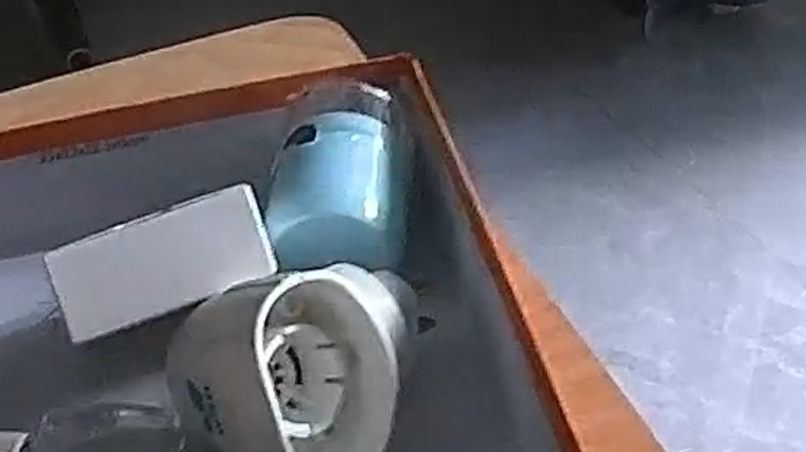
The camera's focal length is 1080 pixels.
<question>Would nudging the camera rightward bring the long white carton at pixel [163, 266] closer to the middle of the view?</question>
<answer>no</answer>
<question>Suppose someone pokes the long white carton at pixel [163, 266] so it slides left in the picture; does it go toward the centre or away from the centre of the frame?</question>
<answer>away from the centre</answer>
